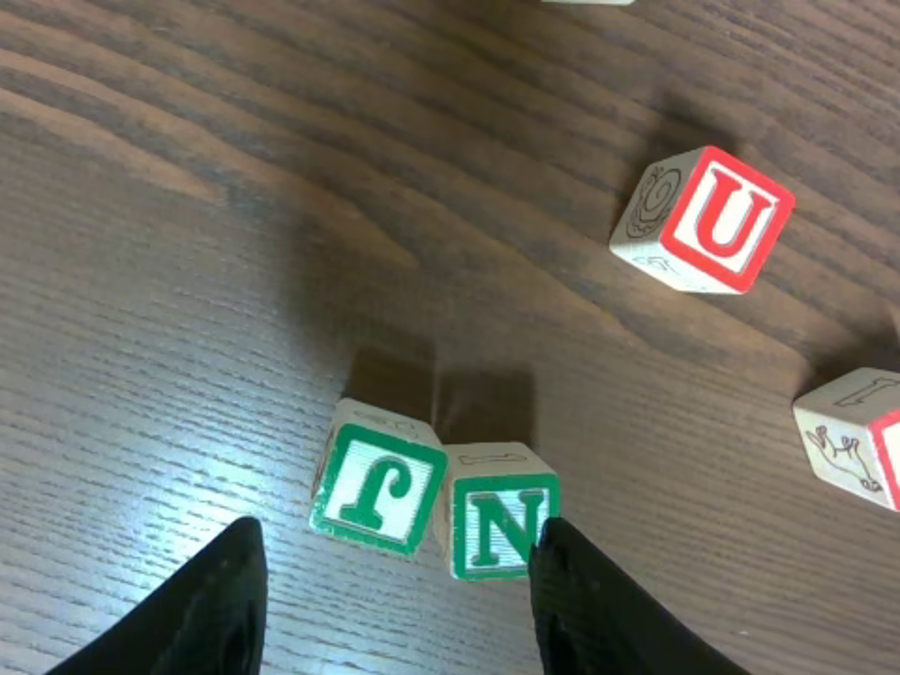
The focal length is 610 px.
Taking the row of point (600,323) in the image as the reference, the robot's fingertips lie below it.
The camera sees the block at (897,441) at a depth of 17.2 centimetres.
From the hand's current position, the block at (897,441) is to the right.
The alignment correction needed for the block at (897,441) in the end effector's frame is 14.5 centimetres right and 3.0 centimetres down.
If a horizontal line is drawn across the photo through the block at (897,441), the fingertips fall below it.
